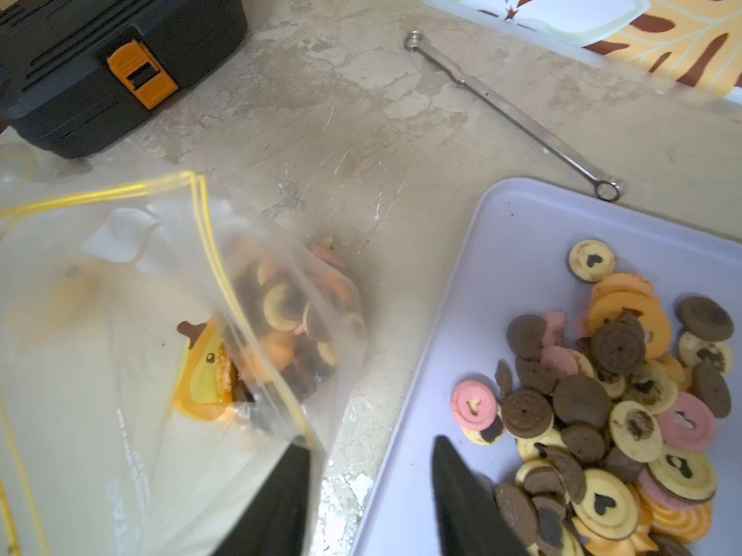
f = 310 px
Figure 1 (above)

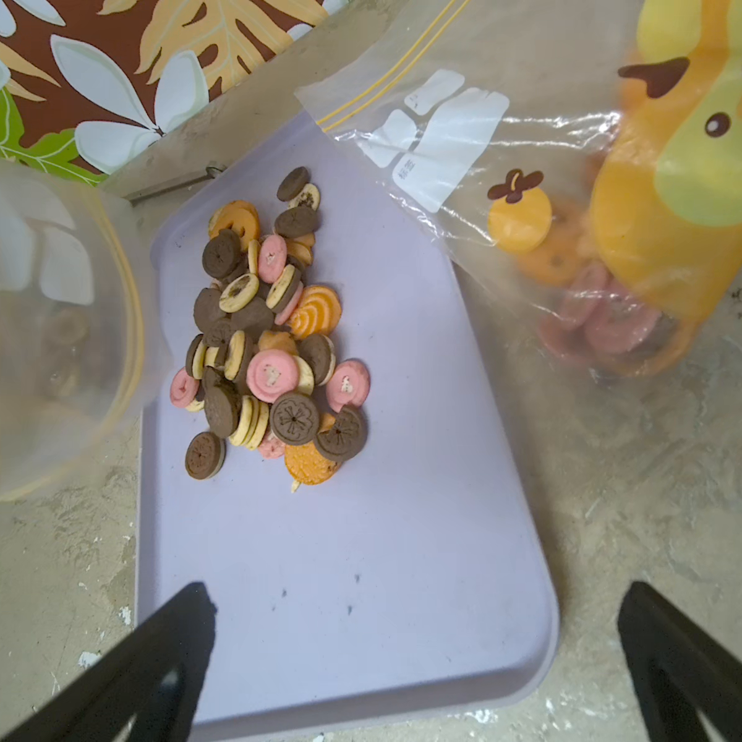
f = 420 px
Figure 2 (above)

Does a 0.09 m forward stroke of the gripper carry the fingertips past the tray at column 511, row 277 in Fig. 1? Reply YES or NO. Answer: NO
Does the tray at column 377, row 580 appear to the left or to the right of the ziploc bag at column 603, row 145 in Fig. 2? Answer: left
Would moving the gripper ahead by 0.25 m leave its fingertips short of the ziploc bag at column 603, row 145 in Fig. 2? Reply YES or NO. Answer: NO
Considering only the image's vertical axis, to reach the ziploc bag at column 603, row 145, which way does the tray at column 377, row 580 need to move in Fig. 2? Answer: up
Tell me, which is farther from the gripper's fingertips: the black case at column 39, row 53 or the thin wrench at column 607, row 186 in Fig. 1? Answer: the black case
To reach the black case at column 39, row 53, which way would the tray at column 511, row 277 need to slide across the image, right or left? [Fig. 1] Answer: left
